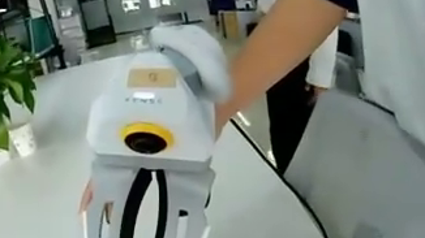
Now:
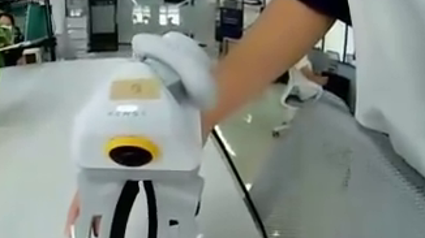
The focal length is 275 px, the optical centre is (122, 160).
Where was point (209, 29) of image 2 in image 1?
[201, 4]
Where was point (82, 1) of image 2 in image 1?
[71, 0]
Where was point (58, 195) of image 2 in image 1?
hidden
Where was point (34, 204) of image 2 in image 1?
hidden
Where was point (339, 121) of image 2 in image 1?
[353, 104]
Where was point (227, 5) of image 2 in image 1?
out of view
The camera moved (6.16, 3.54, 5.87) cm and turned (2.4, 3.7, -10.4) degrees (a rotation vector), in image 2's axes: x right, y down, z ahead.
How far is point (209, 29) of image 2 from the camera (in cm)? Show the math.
In image 1: (201, 4)
Lens distortion: too large to triangulate
Depth ≈ 512.5 cm
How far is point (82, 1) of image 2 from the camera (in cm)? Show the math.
In image 1: (71, 0)
Lens distortion: too large to triangulate
Depth ≈ 499.1 cm
